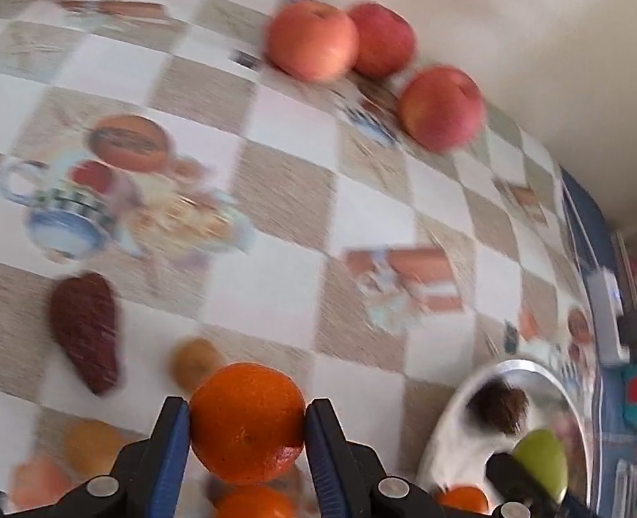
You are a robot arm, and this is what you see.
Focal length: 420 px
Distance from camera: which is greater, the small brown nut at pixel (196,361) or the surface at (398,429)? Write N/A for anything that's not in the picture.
the surface at (398,429)
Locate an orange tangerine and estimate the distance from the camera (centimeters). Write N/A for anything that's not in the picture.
(247,422), 11 cm
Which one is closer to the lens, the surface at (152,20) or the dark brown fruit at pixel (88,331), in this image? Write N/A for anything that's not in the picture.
the dark brown fruit at pixel (88,331)
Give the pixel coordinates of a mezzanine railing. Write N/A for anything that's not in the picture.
N/A
